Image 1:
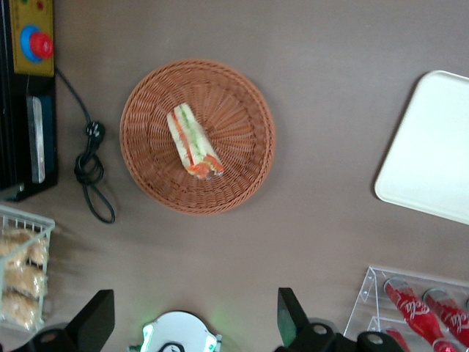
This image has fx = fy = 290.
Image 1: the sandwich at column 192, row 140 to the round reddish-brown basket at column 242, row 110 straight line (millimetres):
129
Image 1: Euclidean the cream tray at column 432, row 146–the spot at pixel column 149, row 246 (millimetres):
639
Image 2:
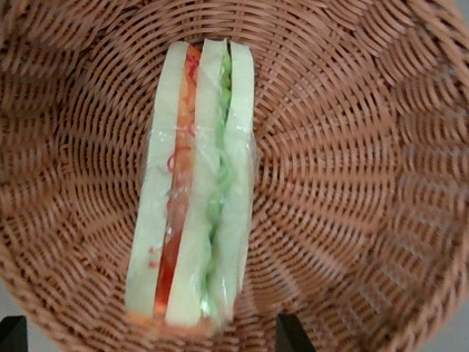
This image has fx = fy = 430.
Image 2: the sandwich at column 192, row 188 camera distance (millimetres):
192
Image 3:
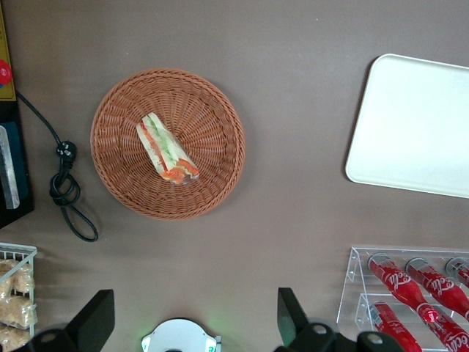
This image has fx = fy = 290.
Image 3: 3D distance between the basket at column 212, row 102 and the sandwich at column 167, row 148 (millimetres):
132
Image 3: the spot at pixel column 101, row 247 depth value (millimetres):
655
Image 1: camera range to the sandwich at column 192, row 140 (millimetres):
494
